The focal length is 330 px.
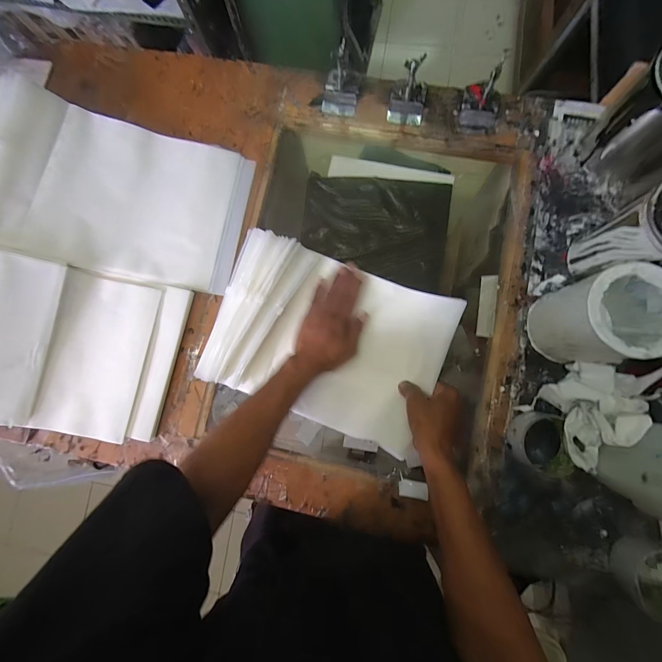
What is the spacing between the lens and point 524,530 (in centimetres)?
48.4

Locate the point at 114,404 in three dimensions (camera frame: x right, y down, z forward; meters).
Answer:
(-0.342, 0.115, 0.523)

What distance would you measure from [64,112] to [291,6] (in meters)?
0.942

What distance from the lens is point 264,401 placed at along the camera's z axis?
43.0cm

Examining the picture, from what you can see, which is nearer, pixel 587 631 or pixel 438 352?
pixel 438 352

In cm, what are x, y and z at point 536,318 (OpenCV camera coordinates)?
(30.8, -1.9, 49.7)

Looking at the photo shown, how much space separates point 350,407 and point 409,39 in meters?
1.646

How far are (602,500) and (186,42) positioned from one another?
181.3 centimetres

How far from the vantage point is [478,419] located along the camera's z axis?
1.678 feet

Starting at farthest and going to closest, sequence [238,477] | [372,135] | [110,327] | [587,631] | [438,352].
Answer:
[587,631] > [372,135] > [110,327] > [438,352] > [238,477]

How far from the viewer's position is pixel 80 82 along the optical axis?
622mm

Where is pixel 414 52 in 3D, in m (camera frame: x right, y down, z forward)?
(0.347, -1.152, 1.371)

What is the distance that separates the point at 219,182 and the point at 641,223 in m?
0.606

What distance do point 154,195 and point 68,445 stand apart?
439 mm

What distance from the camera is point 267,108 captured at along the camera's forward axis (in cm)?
59.8

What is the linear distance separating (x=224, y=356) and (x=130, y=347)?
0.540 ft

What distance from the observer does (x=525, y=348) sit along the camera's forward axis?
0.513 metres

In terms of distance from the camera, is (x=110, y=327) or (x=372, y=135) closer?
(x=110, y=327)

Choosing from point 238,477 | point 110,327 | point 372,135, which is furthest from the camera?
point 372,135

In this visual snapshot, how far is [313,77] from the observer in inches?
23.44

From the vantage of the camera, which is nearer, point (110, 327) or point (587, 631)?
point (110, 327)

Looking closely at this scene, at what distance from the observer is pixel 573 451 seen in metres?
0.444

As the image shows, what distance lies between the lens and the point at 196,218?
57.3 cm
